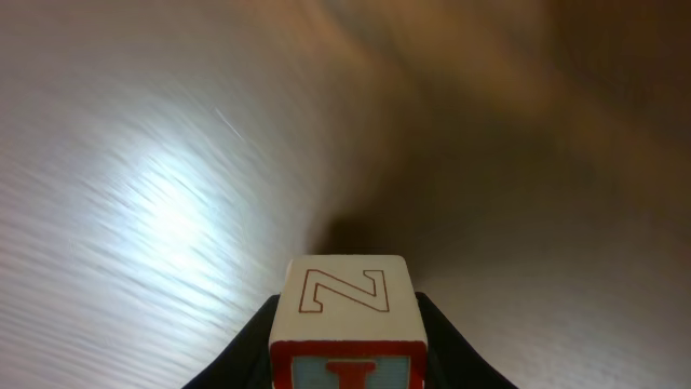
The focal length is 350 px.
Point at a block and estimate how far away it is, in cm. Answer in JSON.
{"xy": [349, 338], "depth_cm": 6.6}
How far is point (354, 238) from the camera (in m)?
0.108
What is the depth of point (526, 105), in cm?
9.6
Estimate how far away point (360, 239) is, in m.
0.108
